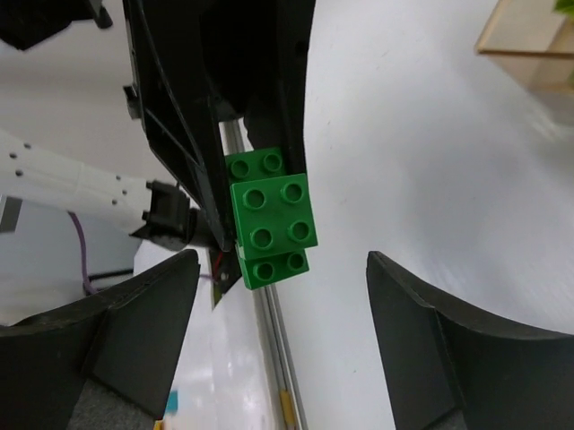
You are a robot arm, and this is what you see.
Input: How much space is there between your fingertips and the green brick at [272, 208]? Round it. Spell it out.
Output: Two centimetres.
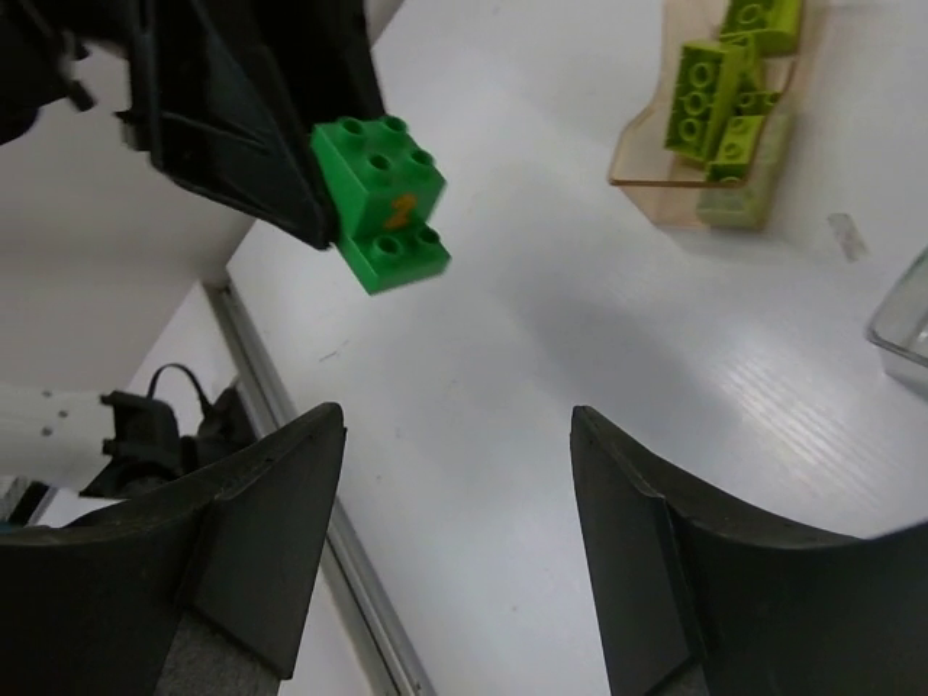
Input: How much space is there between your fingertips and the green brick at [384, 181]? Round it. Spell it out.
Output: Seven centimetres.
